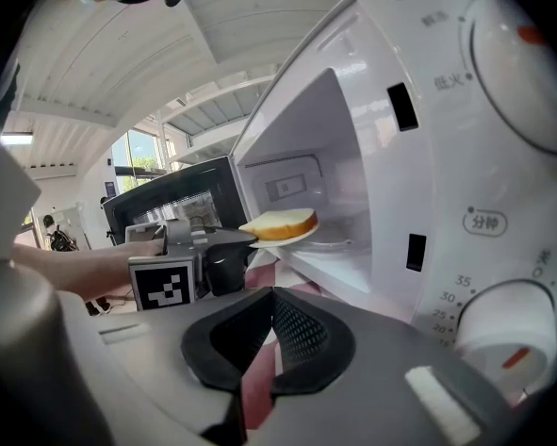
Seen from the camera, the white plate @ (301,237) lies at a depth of 21 centimeters.
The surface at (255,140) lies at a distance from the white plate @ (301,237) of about 16 centimeters.
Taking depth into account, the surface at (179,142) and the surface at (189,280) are 211 centimeters apart.
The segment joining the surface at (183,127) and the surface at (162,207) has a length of 157 centimeters.
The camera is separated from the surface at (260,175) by 34 centimeters.
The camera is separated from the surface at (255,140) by 18 centimeters.
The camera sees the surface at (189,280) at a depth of 11 centimeters.
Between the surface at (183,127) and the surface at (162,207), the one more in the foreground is the surface at (162,207).
